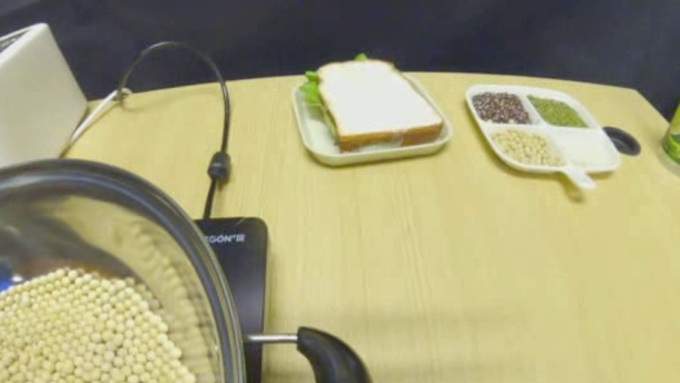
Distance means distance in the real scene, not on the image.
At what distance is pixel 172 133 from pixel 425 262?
1.042 feet

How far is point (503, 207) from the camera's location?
1.173 ft

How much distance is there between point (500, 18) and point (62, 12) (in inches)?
26.62

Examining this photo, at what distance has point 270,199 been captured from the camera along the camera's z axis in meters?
0.366

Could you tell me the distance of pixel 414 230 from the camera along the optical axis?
1.116 feet

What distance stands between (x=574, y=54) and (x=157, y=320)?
79.2 centimetres

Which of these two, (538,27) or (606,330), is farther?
(538,27)

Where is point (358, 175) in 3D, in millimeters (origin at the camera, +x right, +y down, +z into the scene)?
(18, -17, 390)

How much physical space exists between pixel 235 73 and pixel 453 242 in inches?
18.56

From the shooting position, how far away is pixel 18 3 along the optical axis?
0.417m

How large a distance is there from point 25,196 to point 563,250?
15.59 inches

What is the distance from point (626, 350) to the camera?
246 mm

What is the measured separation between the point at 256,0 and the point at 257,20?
36 mm

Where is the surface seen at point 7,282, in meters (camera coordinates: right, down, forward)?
(-0.200, 0.058, 0.187)

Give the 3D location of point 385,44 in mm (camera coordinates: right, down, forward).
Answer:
(78, -264, 623)

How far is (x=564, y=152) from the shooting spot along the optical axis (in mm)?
395

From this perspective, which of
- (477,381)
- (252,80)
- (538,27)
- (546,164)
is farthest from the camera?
(538,27)

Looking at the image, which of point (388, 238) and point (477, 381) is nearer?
point (477, 381)

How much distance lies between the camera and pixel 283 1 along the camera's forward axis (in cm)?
55.4

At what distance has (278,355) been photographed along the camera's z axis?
25.1cm

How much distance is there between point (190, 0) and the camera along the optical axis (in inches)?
20.77

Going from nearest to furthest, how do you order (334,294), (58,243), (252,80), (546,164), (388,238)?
1. (58,243)
2. (334,294)
3. (388,238)
4. (546,164)
5. (252,80)

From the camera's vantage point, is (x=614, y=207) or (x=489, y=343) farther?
(x=614, y=207)
